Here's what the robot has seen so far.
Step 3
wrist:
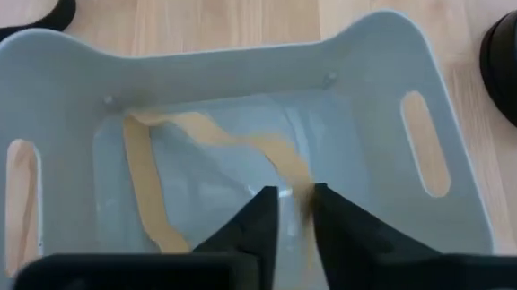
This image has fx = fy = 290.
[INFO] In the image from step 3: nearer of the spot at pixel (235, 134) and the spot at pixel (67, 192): the spot at pixel (67, 192)
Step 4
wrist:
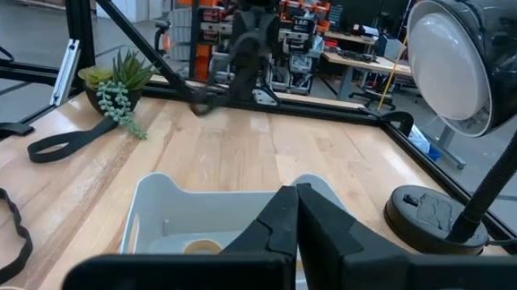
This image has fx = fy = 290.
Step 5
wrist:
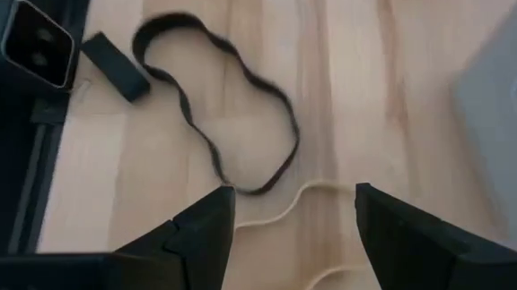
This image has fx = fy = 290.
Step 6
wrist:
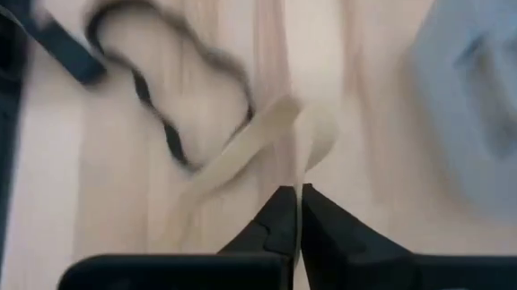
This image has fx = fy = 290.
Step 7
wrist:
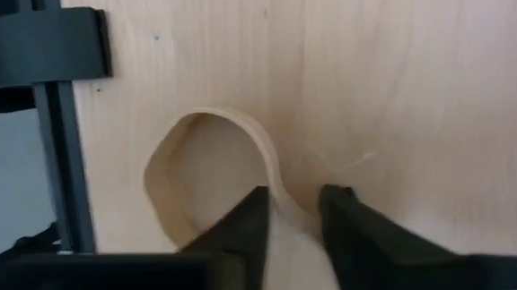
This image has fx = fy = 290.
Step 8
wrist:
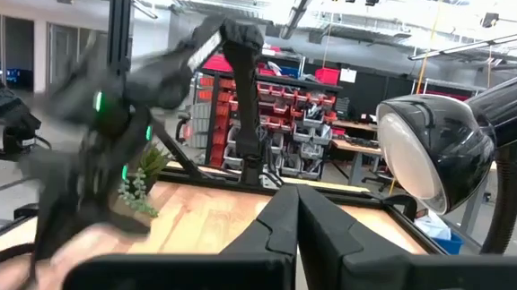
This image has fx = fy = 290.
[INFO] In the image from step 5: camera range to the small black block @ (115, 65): 19.9 centimeters
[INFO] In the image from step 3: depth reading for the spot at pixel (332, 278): 8.3 centimeters
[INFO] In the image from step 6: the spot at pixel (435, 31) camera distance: 18.3 centimeters
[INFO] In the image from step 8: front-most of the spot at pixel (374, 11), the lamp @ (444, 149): the lamp @ (444, 149)
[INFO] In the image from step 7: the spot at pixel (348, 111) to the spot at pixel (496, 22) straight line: 4.7 centimeters
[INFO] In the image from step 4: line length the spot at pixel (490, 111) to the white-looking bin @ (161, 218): 30.7 centimeters
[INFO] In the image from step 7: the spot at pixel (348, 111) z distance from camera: 8.8 centimeters
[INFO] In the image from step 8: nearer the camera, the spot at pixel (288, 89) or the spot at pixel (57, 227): the spot at pixel (57, 227)
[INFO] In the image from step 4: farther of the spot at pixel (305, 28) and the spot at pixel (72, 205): the spot at pixel (305, 28)
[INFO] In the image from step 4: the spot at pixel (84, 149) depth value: 44.9 centimeters
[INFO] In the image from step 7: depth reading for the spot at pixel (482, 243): 9.4 centimeters
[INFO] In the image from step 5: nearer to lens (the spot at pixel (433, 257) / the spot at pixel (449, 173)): the spot at pixel (433, 257)
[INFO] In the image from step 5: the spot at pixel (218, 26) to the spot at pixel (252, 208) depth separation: 3.8 centimeters
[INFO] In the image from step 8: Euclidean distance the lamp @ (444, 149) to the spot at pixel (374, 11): 492.0 centimeters
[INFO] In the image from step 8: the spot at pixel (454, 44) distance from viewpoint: 451.4 centimeters
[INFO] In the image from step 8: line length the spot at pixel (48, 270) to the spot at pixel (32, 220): 15.3 centimeters
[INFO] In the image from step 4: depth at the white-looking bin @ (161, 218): 30.3 centimeters
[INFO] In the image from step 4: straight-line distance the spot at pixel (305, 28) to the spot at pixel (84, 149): 201.1 centimeters
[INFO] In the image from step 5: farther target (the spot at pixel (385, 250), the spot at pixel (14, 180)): the spot at pixel (14, 180)
